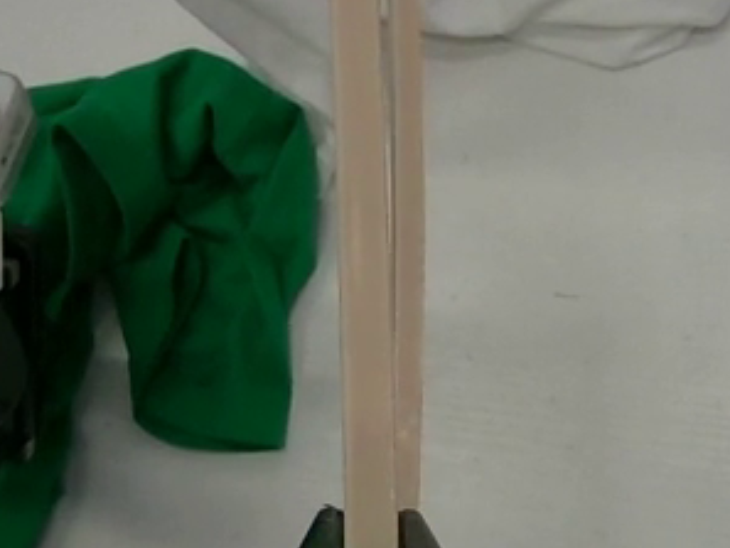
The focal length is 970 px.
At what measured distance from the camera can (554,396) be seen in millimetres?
389

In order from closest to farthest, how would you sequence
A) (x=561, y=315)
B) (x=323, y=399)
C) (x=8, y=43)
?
(x=561, y=315) → (x=323, y=399) → (x=8, y=43)

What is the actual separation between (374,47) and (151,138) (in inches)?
12.65

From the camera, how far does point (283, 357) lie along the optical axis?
0.43 meters

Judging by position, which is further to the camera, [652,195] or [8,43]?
[8,43]

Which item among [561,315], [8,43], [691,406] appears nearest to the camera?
[691,406]

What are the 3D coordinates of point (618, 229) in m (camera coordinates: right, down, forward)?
(0.105, -0.018, 0.402)

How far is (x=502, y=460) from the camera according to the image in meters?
0.39

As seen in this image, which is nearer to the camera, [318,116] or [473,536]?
[473,536]

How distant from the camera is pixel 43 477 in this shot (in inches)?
18.16

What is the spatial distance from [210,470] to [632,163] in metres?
0.23

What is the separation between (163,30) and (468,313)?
0.821 feet

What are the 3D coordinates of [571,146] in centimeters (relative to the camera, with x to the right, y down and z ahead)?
(8.9, -5.4, 42.4)

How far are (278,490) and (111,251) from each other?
0.15 meters

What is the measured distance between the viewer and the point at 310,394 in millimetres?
434

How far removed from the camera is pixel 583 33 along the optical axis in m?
0.43

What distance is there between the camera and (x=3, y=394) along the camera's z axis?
26.5cm

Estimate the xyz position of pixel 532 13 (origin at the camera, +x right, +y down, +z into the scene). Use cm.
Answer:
(7.3, -11.2, 43.3)

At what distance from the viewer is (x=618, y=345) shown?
385 mm

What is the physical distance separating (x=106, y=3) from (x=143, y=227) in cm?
17.0

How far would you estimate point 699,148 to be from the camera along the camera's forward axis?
40.0 cm

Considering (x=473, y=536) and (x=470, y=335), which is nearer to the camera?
(x=473, y=536)

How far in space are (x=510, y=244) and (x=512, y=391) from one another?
65 millimetres
